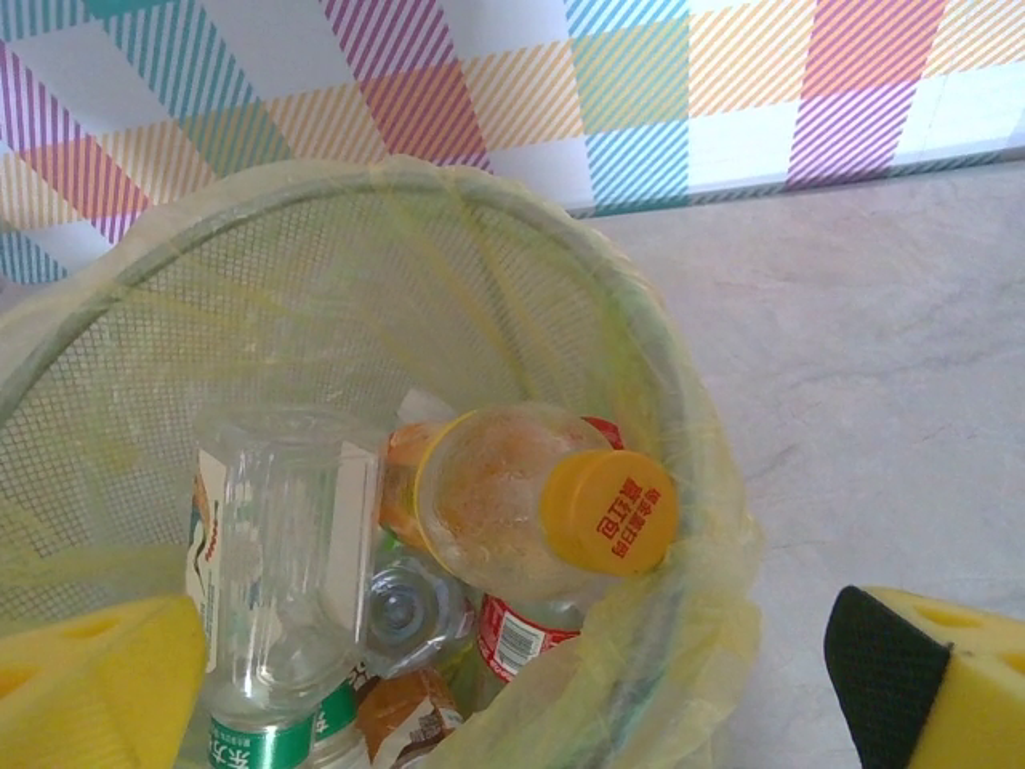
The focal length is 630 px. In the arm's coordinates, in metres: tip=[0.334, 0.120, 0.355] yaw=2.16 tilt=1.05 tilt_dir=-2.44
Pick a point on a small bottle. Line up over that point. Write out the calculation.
Small bottle: at (418, 607)
Going straight down, the gripper lands at: (574, 690)
Offset right in the picture ≈ -0.075 m
Offset up in the picture ≈ 0.046 m
Picture right, in the arm's axes = (cos(yaw), sin(yaw)) = (cos(2.16), sin(2.16)) = (-0.556, 0.831)
Picture up, in the arm's axes = (-sin(yaw), cos(yaw)) = (-0.831, -0.556)
Move = offset right × picture right + offset up × picture up = -0.075 × (-0.556, 0.831) + 0.046 × (-0.831, -0.556) = (0.003, -0.088) m
New position = tip + move = (0.334, 0.120) + (0.003, -0.088) = (0.337, 0.032) m
Distance to move = √(0.003² + (-0.088)²) = 0.088 m
Lined up already (within 0.02 m)? 0.088 ≥ 0.02, so no
